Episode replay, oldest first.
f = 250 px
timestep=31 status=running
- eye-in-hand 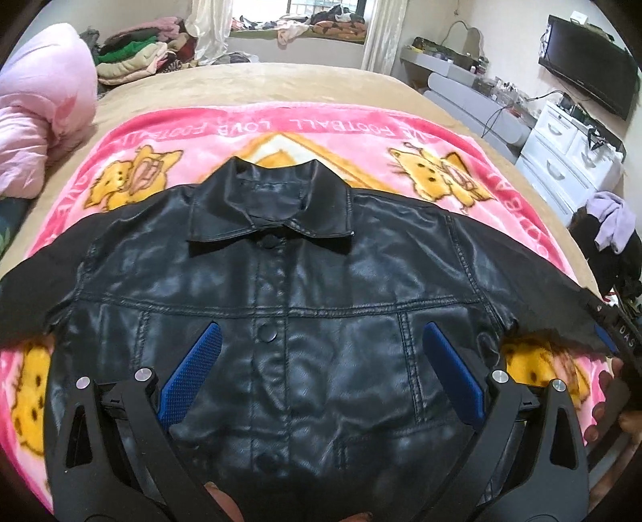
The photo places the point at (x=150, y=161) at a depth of 13.4 inches.
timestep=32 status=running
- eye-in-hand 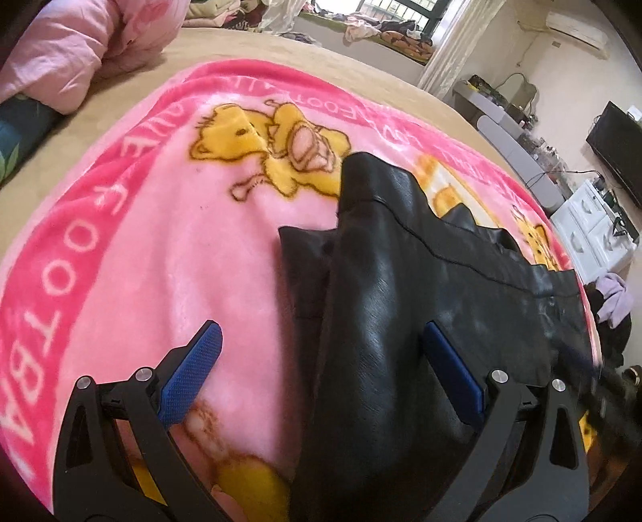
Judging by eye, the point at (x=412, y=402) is 3.7 inches from the camera.
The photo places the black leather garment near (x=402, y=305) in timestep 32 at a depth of 4.3 inches.
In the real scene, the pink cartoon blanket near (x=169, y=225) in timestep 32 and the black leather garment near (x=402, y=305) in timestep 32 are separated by 6.3 inches, point to point.
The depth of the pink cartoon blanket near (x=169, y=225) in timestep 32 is 6.1 inches.
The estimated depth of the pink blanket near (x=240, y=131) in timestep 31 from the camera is 17.3 inches.
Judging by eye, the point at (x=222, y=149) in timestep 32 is 8.6 inches from the camera.
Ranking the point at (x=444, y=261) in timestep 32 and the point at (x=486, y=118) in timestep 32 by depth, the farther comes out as the point at (x=486, y=118) in timestep 32.
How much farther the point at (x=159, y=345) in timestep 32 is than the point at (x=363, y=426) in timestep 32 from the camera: 1.2 inches.
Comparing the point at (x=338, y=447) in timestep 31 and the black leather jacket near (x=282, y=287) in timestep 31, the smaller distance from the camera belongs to the point at (x=338, y=447) in timestep 31.
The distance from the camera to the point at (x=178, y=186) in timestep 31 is 10.8 inches.
